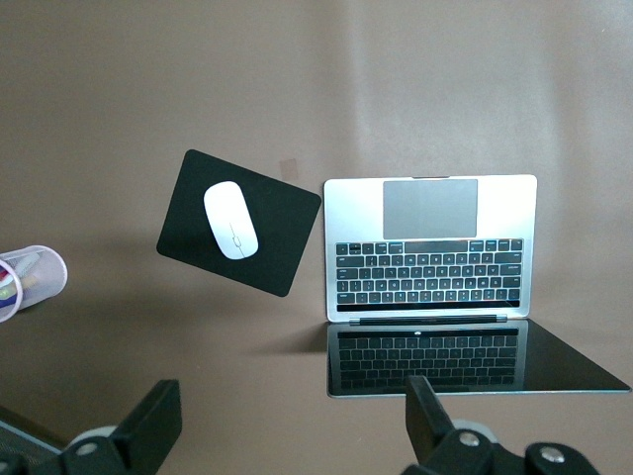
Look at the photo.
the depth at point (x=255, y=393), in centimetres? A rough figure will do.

Somewhere near 60 cm.

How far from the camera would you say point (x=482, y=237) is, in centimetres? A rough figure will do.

Looks like 55 cm.

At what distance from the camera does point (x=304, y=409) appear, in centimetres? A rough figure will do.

It's roughly 60 cm from the lens.

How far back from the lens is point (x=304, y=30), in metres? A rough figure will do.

Roughly 0.52 m from the viewpoint.

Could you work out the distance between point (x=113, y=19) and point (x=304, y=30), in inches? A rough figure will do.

It comes to 10 in.

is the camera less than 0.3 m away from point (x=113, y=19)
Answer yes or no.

no

